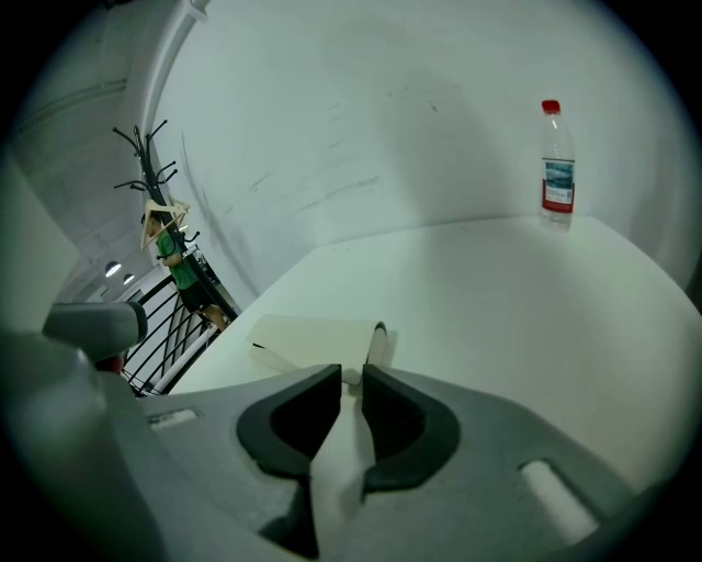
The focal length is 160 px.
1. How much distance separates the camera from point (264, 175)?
Maybe 48.2 cm.
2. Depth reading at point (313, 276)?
37.5 cm, roughly.
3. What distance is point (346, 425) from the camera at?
About 10.7 cm.
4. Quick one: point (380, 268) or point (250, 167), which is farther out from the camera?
point (250, 167)
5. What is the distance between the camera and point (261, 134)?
About 39.6 cm.
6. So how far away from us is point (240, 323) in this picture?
About 30.2 cm from the camera.
